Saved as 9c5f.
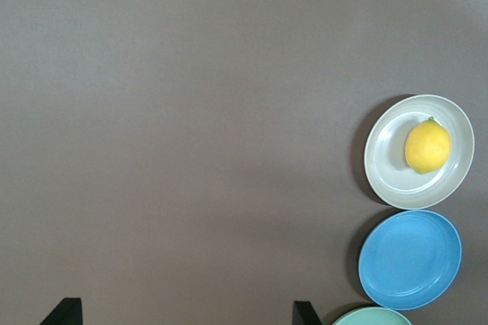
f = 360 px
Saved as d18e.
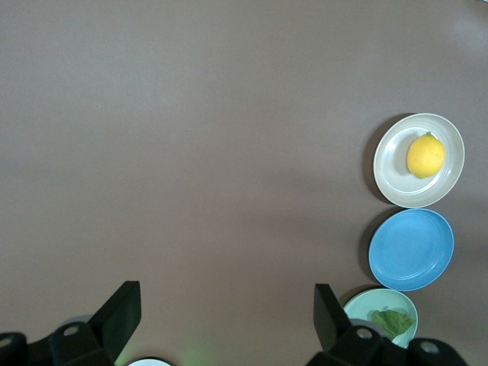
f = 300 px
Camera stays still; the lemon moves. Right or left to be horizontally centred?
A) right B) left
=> B
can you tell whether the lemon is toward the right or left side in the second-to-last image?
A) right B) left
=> A
